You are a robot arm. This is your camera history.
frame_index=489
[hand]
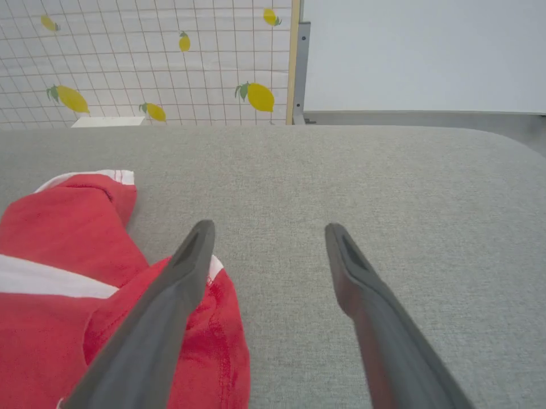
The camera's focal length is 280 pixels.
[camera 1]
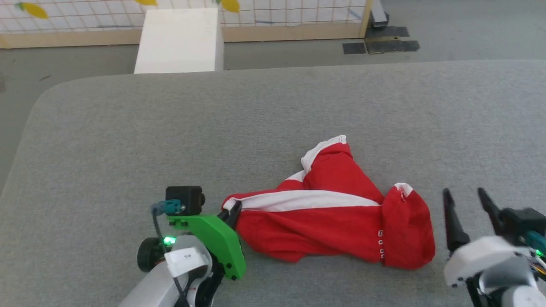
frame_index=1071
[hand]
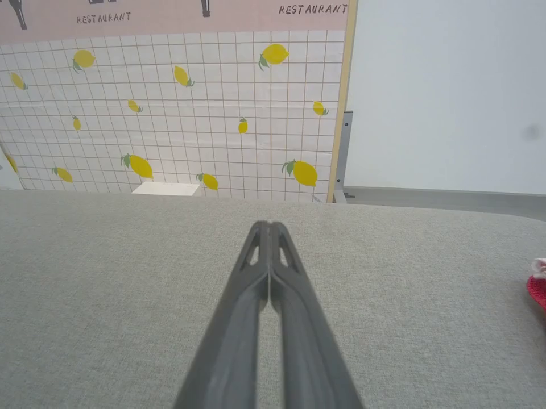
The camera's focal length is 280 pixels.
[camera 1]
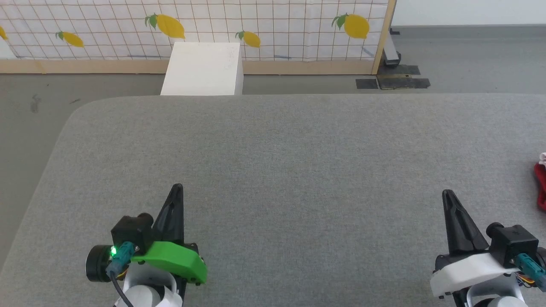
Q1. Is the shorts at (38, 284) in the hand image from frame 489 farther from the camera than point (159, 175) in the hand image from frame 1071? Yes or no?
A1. no

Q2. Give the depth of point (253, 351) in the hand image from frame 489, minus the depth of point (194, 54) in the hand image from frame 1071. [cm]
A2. -64.0 cm

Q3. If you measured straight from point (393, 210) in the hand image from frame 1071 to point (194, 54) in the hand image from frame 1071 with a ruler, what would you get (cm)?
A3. 71.9 cm

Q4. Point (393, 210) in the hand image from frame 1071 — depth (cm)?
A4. 42.7 cm

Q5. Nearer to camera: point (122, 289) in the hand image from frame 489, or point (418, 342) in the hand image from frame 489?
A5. point (418, 342) in the hand image from frame 489

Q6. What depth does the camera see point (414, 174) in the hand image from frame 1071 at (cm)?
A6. 109.0 cm

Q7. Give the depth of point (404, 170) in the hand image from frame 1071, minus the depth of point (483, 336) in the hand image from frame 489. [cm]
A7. 90.7 cm

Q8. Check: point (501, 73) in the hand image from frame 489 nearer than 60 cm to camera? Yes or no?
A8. no

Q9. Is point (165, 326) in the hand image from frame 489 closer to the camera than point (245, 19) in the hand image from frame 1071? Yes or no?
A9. yes

